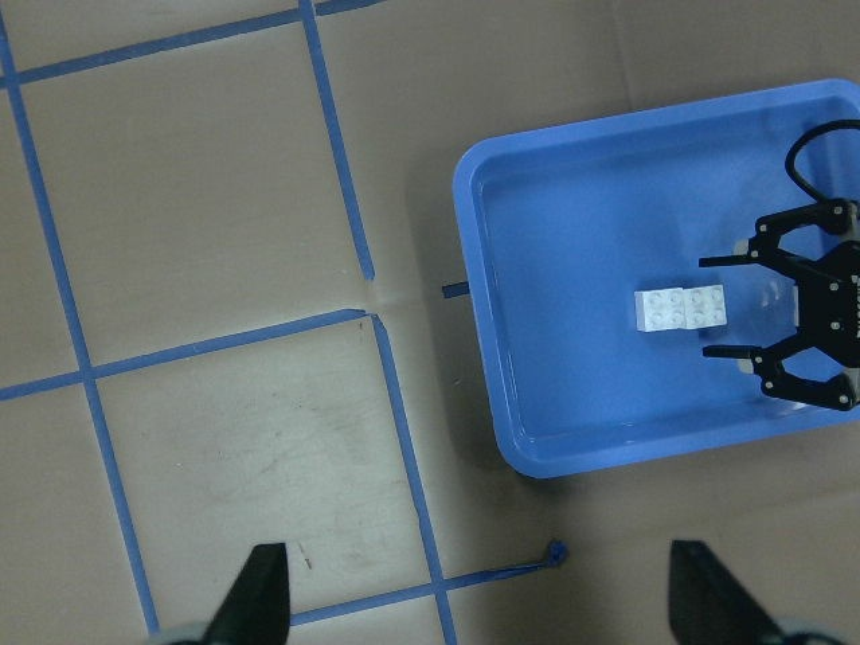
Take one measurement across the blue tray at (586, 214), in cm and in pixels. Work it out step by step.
Actual size: about 26.4 cm
Edge pixels: (650, 110), (710, 446)
Size in pixels = sqrt((710 - 650)^2 + (446 - 110)^2) = 341 px
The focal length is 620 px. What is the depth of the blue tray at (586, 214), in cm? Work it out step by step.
Distance = focal length * actual size / size in pixels = 620 * 26.4 / 341 = 48.0 cm
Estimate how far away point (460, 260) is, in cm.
50.6
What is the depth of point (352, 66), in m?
0.495
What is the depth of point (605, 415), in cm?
51.5
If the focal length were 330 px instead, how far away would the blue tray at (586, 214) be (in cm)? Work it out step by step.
Distance = focal length * actual size / size in pixels = 330 * 26.4 / 341 = 25.5 cm
